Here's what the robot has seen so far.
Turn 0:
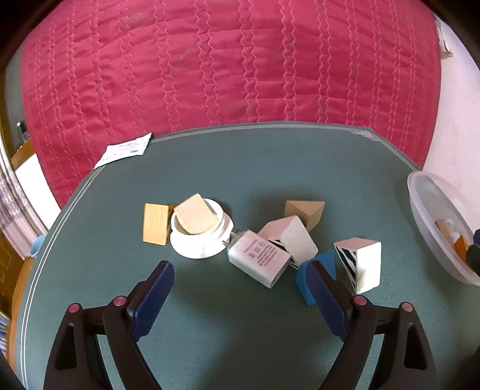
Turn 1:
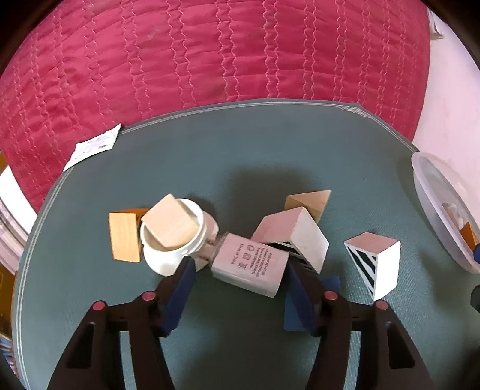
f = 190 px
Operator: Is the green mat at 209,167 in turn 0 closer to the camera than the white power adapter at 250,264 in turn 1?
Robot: No
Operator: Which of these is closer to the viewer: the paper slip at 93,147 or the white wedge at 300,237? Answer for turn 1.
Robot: white wedge
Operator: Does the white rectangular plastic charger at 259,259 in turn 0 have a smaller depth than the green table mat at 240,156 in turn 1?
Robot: Yes
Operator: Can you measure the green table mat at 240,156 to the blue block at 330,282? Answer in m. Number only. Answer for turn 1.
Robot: 0.173
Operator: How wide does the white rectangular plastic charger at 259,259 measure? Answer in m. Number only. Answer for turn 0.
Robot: 0.032
